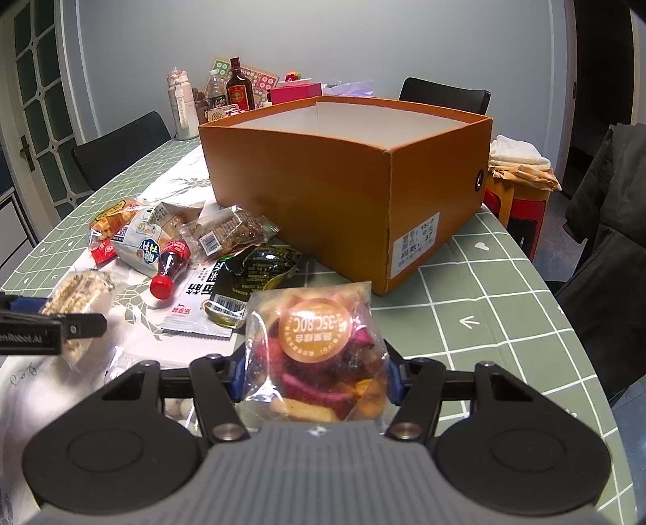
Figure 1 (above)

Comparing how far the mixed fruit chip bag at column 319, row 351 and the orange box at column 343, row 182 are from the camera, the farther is the orange box.
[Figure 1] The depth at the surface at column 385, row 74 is 925 mm.
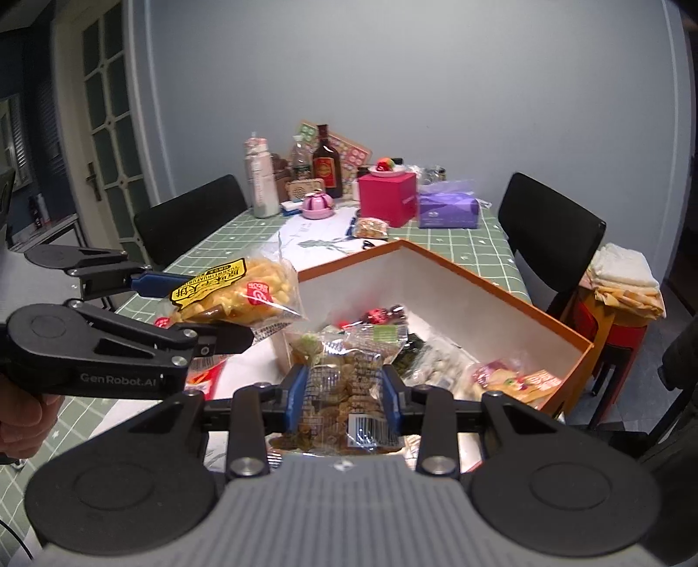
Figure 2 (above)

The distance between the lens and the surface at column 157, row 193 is 1286 mm.
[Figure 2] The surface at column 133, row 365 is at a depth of 106 mm.
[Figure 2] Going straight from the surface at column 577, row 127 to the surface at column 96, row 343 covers 1215 mm.
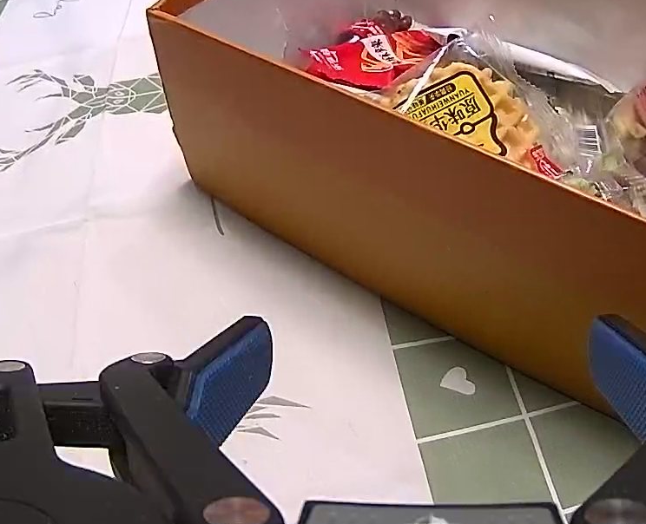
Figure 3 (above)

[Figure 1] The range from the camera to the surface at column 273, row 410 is 109 mm.
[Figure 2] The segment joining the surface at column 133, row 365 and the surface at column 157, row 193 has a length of 1497 mm.
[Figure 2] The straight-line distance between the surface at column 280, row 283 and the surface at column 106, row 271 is 113 mm.
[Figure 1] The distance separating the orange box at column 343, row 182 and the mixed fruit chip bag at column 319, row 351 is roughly 129 mm.
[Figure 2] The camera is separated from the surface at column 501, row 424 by 71 mm.
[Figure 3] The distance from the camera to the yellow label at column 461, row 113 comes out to 297 mm.
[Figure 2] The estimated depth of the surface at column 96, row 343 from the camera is 103 mm.
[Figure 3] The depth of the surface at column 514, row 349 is 271 mm.
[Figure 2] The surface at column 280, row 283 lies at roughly 194 mm from the camera.
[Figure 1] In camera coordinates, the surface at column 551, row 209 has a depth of 1806 mm.
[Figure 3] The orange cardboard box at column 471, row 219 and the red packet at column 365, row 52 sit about 189 mm from each other.
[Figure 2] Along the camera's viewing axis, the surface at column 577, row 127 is 755 mm out.
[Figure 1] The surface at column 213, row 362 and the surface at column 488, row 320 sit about 196 mm from each other.
